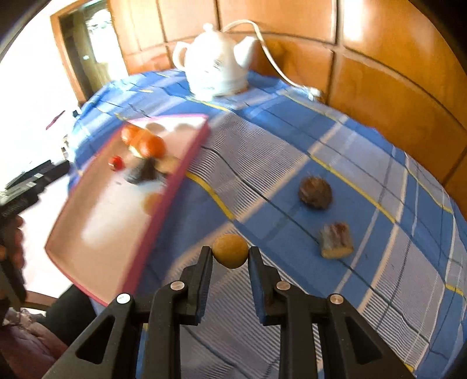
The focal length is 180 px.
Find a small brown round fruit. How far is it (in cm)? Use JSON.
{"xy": [229, 247], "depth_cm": 11.2}
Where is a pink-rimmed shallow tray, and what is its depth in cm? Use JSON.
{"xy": [102, 236], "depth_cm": 19.3}
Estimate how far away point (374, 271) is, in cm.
14.6
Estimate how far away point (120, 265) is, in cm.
17.0
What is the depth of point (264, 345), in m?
0.122
